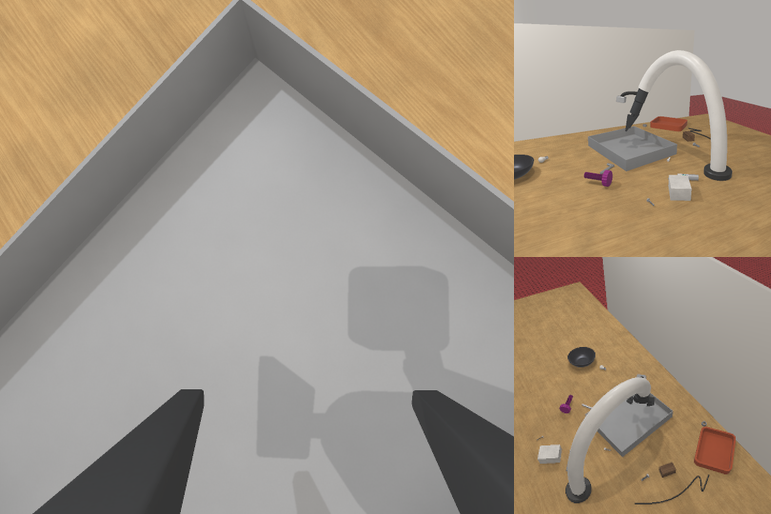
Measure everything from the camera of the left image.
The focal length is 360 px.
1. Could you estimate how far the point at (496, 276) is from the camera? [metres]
0.164
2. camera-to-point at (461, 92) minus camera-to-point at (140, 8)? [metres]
-0.037
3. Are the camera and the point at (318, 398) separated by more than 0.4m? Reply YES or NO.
NO.
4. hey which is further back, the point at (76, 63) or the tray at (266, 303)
point at (76, 63)
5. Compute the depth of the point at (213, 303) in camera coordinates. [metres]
0.184
